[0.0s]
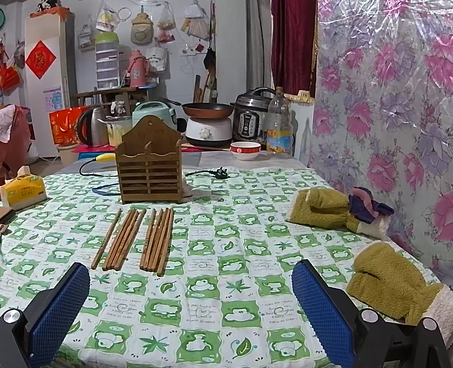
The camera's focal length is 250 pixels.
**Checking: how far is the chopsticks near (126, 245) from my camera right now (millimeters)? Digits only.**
374

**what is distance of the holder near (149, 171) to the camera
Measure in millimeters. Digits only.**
533

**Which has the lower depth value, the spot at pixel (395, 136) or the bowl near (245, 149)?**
spot at pixel (395, 136)

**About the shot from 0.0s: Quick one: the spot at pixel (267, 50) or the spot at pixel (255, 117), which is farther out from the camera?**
spot at pixel (267, 50)

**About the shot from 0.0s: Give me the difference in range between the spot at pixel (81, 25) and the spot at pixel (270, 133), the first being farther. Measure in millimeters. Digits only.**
1049

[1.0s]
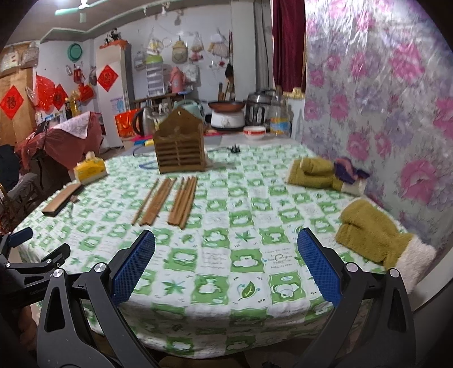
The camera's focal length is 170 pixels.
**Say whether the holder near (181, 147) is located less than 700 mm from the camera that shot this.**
Yes

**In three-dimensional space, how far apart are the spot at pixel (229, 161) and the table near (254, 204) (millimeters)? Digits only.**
256

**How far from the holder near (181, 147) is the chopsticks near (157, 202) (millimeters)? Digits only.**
192

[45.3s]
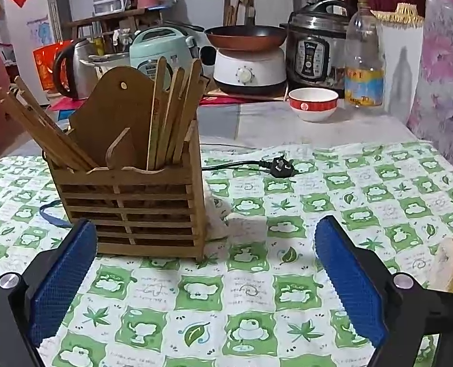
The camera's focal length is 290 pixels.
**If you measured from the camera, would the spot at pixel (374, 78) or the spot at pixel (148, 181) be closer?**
spot at pixel (148, 181)

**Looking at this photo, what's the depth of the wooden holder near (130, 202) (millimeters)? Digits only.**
271

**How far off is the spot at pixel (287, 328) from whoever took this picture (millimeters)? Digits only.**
224

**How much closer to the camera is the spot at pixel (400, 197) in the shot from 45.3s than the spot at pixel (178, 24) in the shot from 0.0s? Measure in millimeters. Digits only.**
1872

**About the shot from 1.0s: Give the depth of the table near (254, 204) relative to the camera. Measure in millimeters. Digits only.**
349

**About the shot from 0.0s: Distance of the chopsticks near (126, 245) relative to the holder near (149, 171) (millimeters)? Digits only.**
205

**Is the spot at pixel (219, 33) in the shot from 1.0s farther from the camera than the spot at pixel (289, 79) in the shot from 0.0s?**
Yes

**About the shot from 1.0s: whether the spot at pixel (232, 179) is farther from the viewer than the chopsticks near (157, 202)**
Yes

